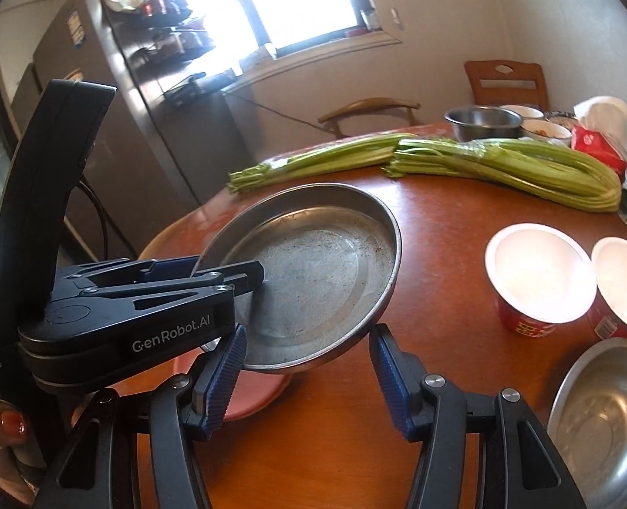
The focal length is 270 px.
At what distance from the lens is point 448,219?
0.310 metres

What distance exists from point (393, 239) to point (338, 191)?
0.057 metres

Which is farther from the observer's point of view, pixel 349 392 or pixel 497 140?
pixel 497 140

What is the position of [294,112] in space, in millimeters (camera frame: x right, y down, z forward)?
(-96, -716, 1216)

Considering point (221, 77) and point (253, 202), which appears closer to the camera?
point (253, 202)

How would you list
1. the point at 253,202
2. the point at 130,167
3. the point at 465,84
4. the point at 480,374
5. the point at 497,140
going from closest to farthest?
the point at 480,374 < the point at 497,140 < the point at 253,202 < the point at 130,167 < the point at 465,84

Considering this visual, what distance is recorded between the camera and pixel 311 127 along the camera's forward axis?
1258 millimetres

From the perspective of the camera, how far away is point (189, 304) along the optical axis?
83 mm

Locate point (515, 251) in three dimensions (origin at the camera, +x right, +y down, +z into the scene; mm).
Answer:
(182, -4, 192)

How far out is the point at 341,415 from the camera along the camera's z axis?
183 mm

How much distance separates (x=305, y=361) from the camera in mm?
109

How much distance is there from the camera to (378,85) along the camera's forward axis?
1.066 meters

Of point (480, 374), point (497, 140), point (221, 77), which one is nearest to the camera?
point (480, 374)

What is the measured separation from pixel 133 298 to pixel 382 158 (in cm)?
46.9

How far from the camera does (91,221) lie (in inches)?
39.28

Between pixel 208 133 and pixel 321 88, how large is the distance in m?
0.572

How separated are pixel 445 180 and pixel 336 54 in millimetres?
1026

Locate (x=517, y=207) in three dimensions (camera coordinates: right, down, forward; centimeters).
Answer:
(27.3, -6.4, 28.1)

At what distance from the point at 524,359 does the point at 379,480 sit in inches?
5.80

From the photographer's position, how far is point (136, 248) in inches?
41.84

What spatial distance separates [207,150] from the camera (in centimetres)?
100.6

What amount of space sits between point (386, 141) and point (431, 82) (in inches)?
36.61

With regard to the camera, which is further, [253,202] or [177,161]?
[177,161]
